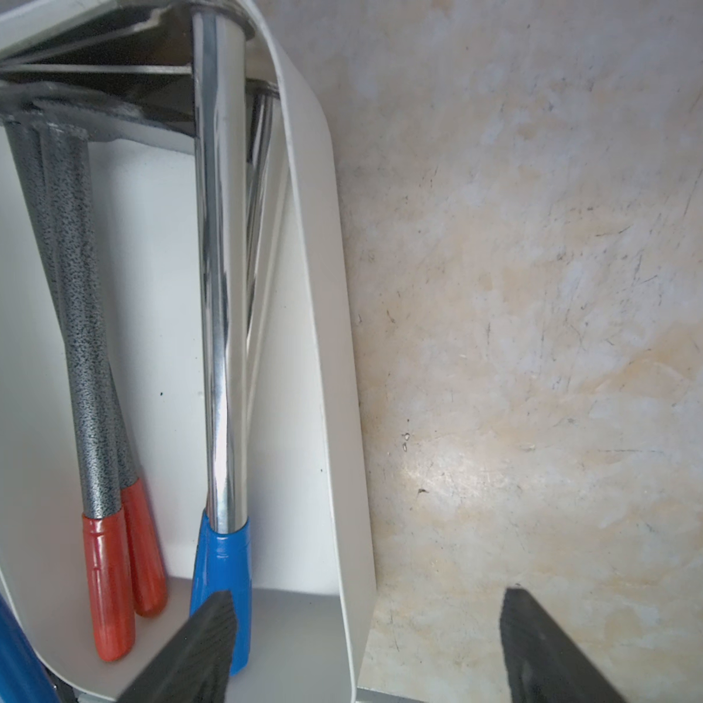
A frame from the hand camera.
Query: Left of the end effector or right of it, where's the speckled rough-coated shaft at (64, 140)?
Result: left
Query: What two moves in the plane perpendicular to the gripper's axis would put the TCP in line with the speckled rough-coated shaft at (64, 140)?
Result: left by 169 mm and up by 96 mm
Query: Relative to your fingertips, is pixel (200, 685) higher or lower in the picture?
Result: lower
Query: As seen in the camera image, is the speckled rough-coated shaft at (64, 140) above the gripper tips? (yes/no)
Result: yes
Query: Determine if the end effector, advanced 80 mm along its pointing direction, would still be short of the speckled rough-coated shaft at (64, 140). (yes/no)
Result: yes
